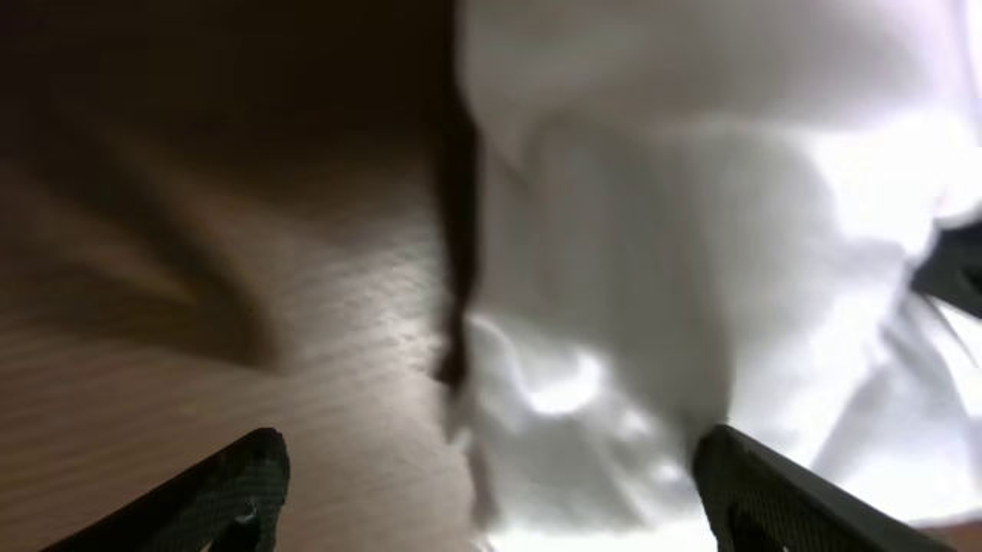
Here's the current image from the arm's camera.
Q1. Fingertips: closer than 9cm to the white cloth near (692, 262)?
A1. yes

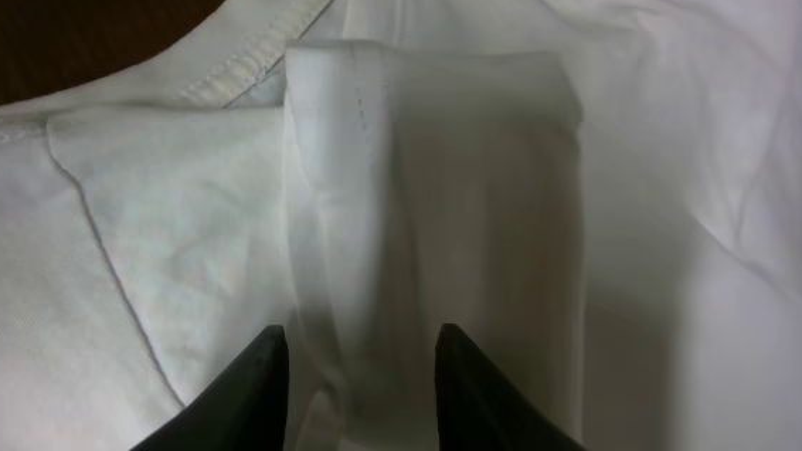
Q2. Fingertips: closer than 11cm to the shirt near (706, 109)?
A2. no

